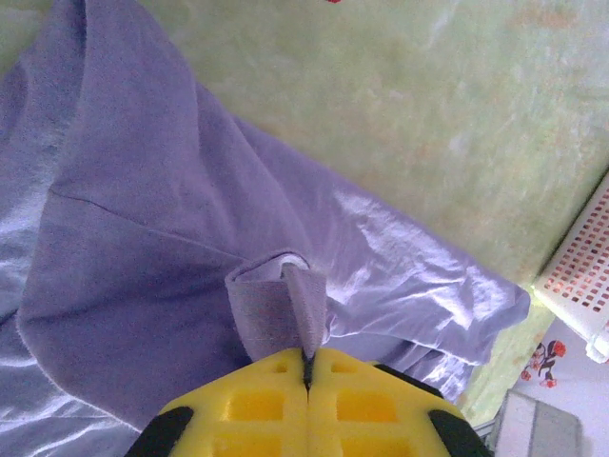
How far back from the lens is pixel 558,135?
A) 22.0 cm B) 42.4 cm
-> B)
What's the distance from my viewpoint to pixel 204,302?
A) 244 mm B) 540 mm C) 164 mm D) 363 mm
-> C)
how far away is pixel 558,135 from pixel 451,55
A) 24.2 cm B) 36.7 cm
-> A)
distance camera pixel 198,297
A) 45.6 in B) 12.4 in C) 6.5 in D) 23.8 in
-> C)
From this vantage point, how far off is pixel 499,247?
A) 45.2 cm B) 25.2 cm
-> A)
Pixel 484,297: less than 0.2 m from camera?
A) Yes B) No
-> B)
